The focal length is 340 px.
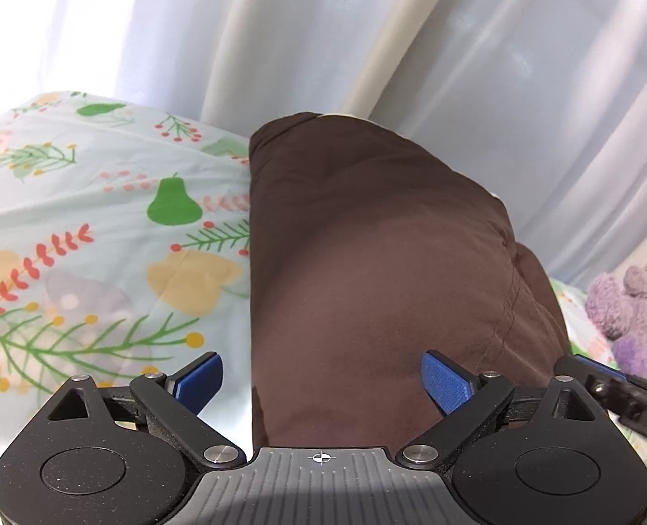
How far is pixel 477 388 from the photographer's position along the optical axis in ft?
0.295

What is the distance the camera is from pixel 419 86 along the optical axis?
466 mm

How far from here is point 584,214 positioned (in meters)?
0.544

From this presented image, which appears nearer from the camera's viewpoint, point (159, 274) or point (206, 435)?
point (206, 435)

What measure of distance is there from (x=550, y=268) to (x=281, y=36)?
0.715 metres

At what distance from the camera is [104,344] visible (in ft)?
0.616

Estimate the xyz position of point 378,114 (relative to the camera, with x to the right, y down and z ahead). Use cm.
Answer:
(8.8, -24.1, 50.0)

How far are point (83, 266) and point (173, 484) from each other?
24.7cm

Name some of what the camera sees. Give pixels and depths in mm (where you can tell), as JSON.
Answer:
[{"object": "floral sheet", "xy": [71, 229], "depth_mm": 240}, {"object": "dark brown garment", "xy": [365, 256]}, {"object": "purple plush toy", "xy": [635, 320]}]

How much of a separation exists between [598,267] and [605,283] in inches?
10.18

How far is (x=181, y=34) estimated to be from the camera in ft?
1.340

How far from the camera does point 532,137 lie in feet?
1.577

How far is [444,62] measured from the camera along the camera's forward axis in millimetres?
432

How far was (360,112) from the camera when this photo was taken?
0.480m

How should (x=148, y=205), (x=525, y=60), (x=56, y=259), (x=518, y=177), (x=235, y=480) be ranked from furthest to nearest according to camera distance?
(x=518, y=177) > (x=525, y=60) > (x=148, y=205) > (x=56, y=259) > (x=235, y=480)

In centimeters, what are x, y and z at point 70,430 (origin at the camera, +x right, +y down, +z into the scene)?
(-5.9, 3.9, 5.3)

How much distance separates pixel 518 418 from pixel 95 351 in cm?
23.5

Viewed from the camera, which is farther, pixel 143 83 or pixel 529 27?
pixel 143 83
